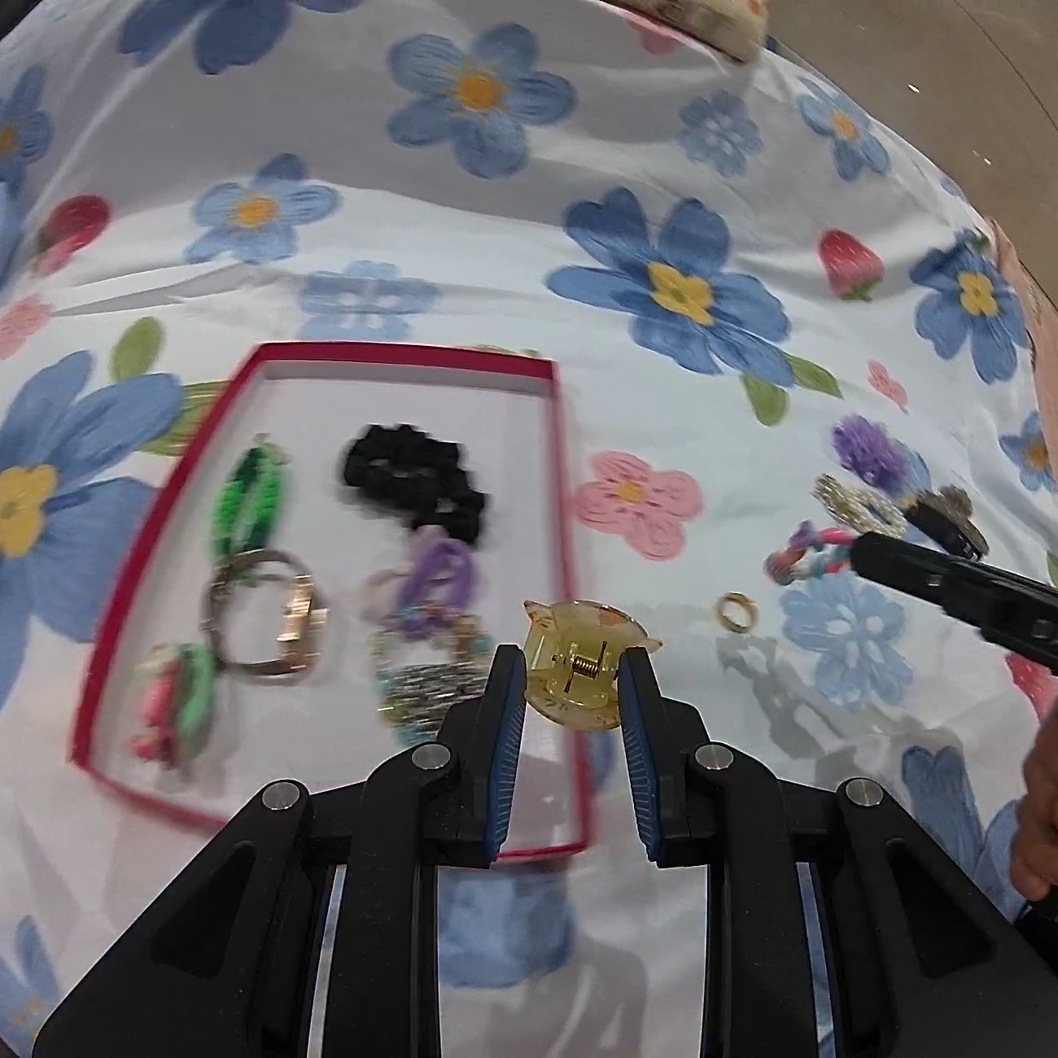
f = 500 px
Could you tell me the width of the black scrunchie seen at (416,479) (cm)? 5 cm
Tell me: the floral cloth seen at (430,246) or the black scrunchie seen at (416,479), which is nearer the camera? the black scrunchie
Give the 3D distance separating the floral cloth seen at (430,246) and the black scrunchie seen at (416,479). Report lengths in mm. 266 mm
